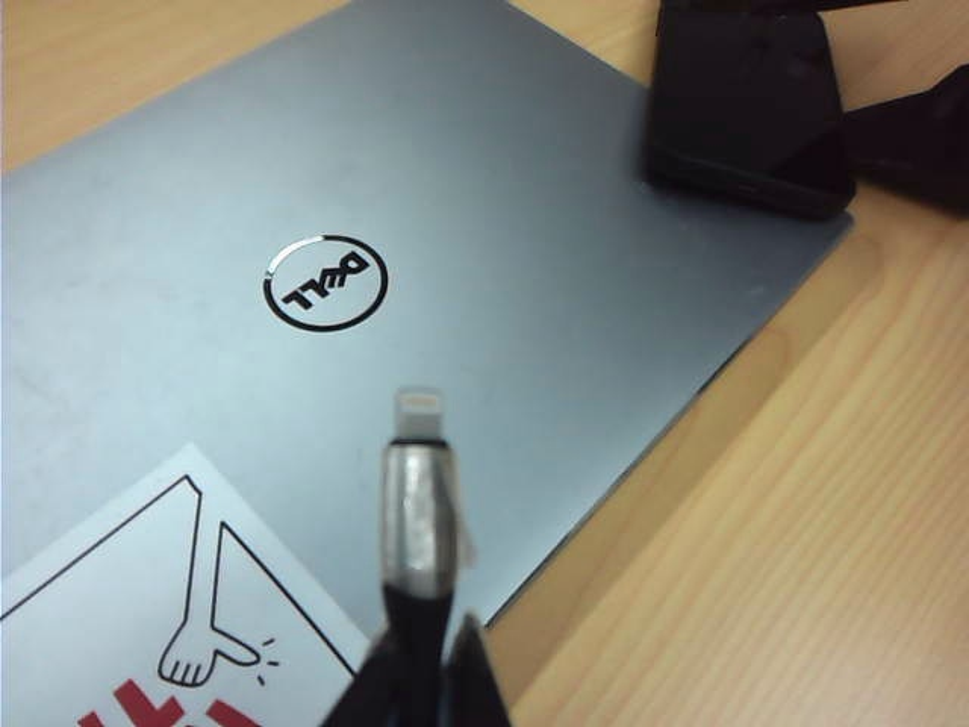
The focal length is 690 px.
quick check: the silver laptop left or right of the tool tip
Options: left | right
left

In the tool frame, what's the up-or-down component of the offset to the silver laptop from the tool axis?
0.4 in up

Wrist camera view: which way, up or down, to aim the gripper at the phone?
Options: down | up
up

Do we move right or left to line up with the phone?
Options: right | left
right

